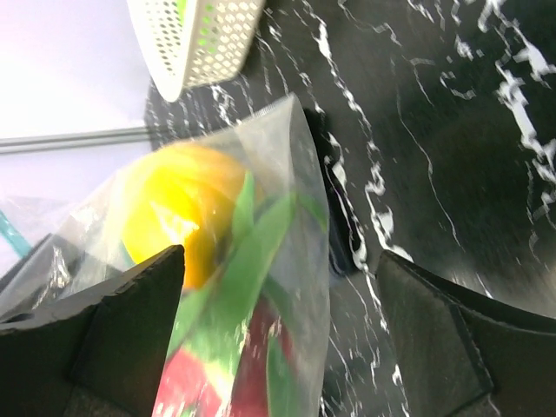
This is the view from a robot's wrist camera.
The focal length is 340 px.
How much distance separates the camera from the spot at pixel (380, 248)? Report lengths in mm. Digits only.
275
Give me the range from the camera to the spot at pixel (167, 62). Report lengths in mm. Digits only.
435
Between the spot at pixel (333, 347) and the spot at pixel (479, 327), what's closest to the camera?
spot at pixel (479, 327)
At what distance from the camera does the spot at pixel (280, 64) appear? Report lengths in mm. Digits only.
342
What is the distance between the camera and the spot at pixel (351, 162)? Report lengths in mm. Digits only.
284
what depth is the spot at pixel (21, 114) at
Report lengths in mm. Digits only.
762
